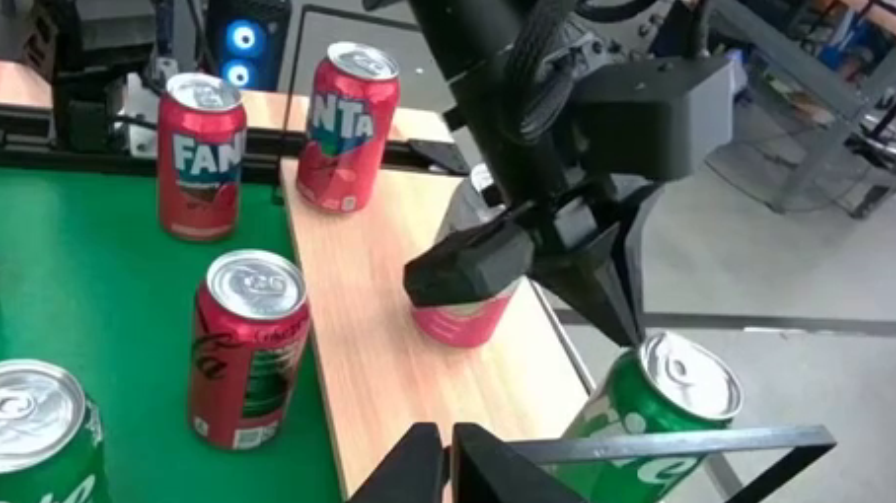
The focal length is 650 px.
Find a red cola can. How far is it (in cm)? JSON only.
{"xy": [249, 300], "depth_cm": 34.0}
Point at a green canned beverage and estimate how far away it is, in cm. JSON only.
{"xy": [16, 446], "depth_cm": 25.0}
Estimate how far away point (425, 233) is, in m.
0.552
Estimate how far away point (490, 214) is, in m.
0.382
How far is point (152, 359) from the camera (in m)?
0.445
